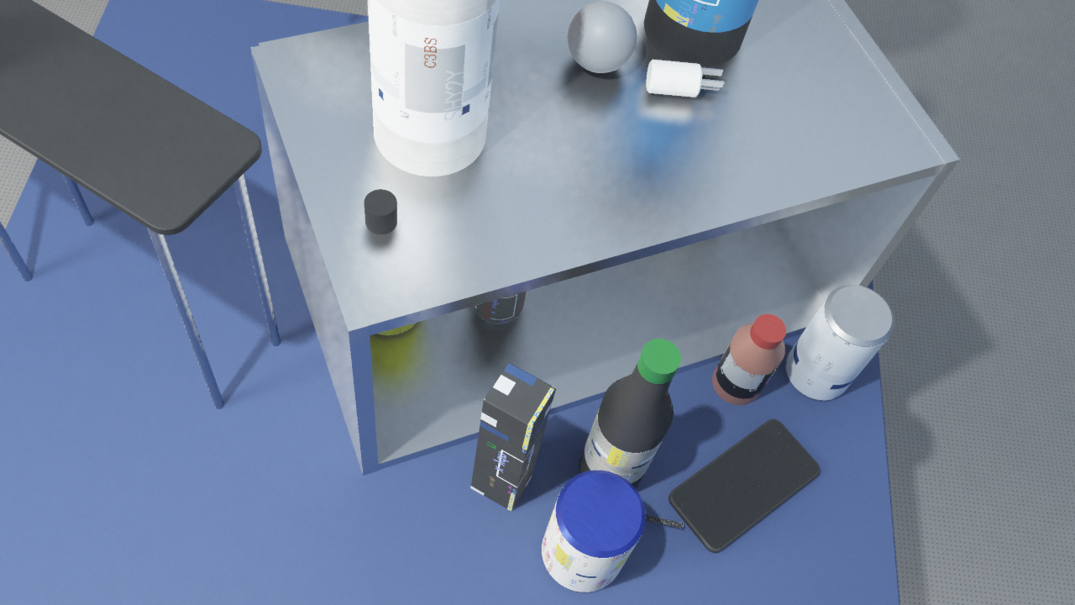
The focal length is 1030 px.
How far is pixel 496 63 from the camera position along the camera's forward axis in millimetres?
851

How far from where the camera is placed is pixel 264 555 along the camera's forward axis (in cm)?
89.2

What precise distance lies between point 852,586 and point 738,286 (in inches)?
12.47

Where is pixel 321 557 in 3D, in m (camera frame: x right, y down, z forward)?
(-0.189, 0.223, 0.897)

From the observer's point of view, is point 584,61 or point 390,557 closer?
point 584,61

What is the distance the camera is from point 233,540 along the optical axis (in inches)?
35.27

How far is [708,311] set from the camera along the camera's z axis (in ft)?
3.46

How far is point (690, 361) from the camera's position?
3.348 ft

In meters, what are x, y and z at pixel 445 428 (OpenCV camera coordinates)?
(-0.086, 0.118, 0.955)

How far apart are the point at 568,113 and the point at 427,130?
0.14 m

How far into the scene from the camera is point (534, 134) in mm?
816

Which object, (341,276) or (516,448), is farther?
(516,448)

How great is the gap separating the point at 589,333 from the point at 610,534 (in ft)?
0.84

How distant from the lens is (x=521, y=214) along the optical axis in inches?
30.49

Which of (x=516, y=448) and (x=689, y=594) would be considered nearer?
(x=516, y=448)

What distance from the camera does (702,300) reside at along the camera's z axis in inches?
41.70

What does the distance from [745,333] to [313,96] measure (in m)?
0.44
